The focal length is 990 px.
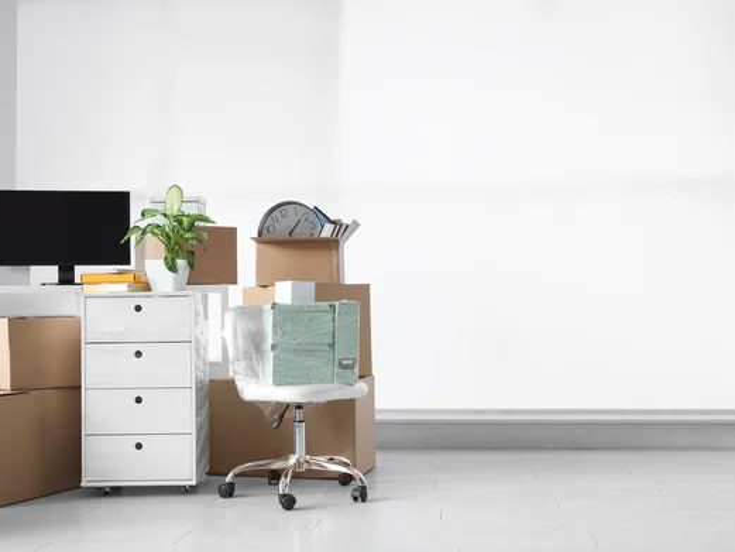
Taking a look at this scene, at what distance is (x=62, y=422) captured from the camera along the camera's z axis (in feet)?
12.6

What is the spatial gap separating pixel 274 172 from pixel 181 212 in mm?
1151

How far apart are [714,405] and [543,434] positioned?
811mm

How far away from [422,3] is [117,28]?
1552 mm

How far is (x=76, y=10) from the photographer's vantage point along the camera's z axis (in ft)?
16.6

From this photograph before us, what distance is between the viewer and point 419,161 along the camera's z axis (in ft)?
16.1

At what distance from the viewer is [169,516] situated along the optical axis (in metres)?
3.34

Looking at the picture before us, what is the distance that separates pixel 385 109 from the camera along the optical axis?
4931 mm

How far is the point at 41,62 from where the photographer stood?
16.7 ft

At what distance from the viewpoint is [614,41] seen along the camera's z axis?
15.8 feet

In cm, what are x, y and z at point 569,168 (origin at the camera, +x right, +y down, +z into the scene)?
(98, -52, 484)

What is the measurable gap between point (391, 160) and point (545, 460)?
162 centimetres

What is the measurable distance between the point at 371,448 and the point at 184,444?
0.95 meters

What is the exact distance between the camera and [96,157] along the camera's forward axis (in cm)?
503

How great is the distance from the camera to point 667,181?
480cm

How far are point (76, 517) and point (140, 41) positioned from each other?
8.67ft

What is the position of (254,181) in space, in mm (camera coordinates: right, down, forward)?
(-564, -472, 4962)

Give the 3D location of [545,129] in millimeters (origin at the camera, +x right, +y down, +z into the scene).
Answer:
(864, -713, 4847)

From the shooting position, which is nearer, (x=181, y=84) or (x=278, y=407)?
(x=278, y=407)

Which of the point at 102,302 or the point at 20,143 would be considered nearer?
the point at 102,302

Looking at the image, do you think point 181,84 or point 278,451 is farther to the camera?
point 181,84
